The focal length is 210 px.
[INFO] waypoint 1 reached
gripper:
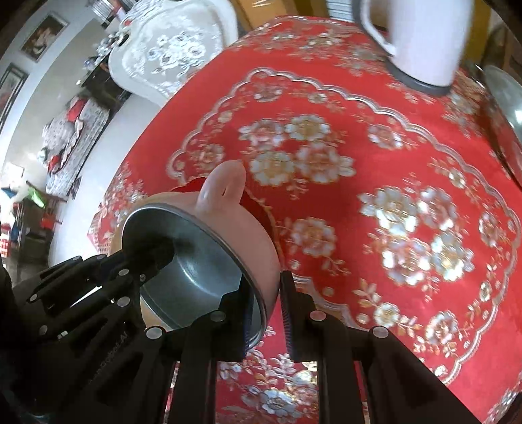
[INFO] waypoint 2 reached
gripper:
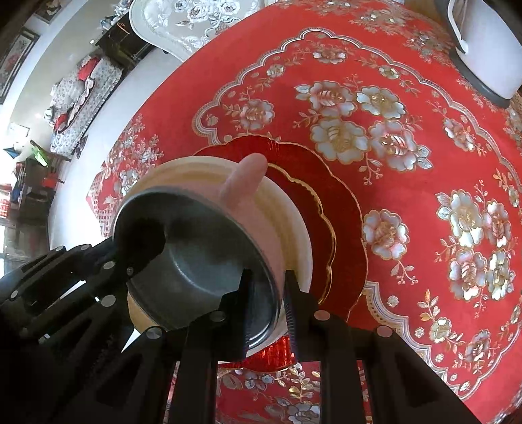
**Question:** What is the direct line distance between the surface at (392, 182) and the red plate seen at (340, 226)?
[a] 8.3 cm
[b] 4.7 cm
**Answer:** [a]

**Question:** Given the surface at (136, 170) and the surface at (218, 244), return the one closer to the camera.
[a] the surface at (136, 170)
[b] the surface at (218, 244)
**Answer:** [b]

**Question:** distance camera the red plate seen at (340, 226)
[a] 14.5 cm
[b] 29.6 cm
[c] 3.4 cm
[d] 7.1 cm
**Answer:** [a]

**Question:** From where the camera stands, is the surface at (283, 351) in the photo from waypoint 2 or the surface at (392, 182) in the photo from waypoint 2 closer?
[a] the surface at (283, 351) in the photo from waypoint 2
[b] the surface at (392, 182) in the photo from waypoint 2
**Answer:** [a]

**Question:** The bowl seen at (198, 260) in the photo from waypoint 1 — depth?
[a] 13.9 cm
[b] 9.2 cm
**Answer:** [a]

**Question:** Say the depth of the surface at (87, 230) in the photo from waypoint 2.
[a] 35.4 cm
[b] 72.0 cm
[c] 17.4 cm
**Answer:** [a]

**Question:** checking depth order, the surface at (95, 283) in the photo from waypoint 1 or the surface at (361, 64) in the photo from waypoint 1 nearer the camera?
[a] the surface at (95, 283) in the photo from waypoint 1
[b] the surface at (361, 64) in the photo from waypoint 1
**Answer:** [a]

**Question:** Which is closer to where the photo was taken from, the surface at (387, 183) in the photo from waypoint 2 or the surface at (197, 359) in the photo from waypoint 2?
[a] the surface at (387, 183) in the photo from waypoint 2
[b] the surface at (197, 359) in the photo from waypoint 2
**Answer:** [b]

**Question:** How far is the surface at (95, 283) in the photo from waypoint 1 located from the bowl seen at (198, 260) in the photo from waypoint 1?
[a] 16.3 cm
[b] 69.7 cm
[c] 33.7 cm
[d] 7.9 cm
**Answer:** [d]

